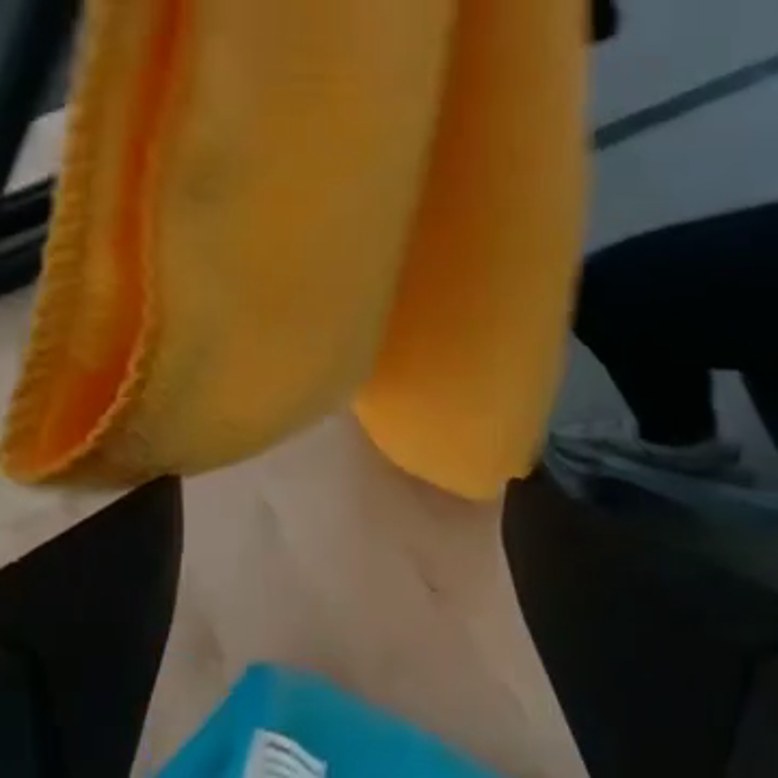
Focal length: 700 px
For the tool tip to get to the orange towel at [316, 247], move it 0.7 centimeters left, 4.0 centimeters up and 0.9 centimeters forward.
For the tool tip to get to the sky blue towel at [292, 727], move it 1.1 centimeters left, 15.4 centimeters down and 11.0 centimeters forward.
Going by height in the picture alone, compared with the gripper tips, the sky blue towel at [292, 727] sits lower.
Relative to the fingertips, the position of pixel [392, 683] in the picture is lower.
